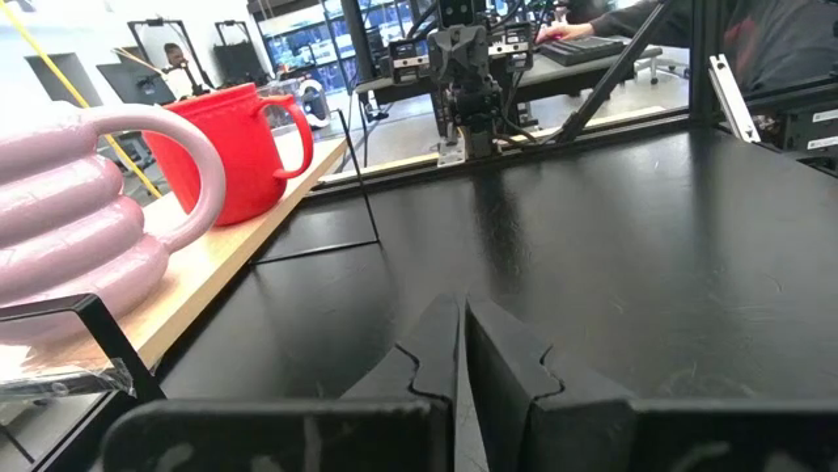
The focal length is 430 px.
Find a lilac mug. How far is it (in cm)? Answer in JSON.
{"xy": [76, 248], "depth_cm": 19.7}
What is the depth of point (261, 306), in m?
0.508
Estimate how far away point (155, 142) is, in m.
0.276
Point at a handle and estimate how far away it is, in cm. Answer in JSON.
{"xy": [126, 117], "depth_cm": 22.6}
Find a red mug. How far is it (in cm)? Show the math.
Location: (225, 113)
Edges: (226, 89), (274, 203)
Apparent size = √((274 - 226)² + (203 - 89)²) = 124 px
Real size ≈ 8.7 cm
Distance from the camera = focal length · real size / apparent size = 430 · 8.7 / 124 = 30.2 cm
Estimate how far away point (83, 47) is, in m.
4.404
